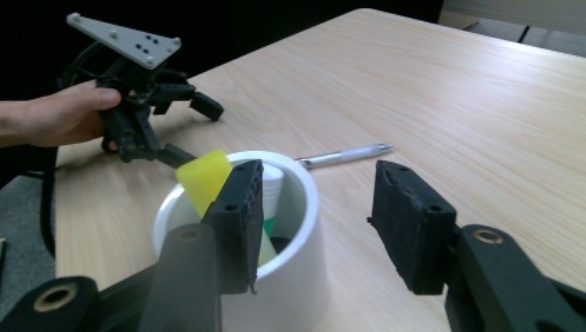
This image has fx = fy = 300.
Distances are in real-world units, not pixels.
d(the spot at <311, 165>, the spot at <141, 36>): 203 mm
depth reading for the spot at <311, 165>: 298 mm
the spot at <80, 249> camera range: 276 mm
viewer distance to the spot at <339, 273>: 219 mm
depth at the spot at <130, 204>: 310 mm
